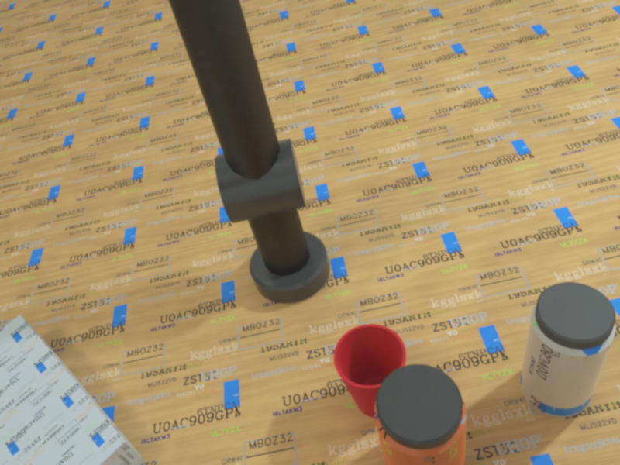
How far is the surface at (x=424, y=382) from where the picture was taken?
A: 50.4 cm
B: 84.4 cm
C: 30.2 cm
A: 50.4 cm
Of the surface at (x=50, y=430) and the surface at (x=370, y=9), which one is farther from the camera?
A: the surface at (x=50, y=430)
B: the surface at (x=370, y=9)
B: the surface at (x=370, y=9)
please estimate depth for the cup at (x=367, y=361)
A: 134.2 cm
B: 64.4 cm
C: 193.8 cm
D: 93.0 cm
B: 64.4 cm
depth check: the jar at (x=421, y=418) beyond the surface at (x=12, y=356)?
A: Yes
B: No
B: No
Tell me which of the surface at (x=390, y=411) and the surface at (x=111, y=115) is more distant from the lens.
A: the surface at (x=111, y=115)
B: the surface at (x=390, y=411)
A: the surface at (x=111, y=115)
Depth estimate for the surface at (x=153, y=222), please.
A: 22.4 cm
B: 45.5 cm
C: 92.5 cm
D: 187.8 cm
C: 92.5 cm
So how far is the jar at (x=421, y=418) from the cup at (x=367, y=361)?
A: 41.6 cm
B: 26.1 cm
C: 10.3 cm
D: 16.4 cm
D: 16.4 cm
Measure how far the surface at (x=424, y=382) and the surface at (x=50, y=430) are from each other.
A: 91.4 cm
B: 42.1 cm
B: 42.1 cm
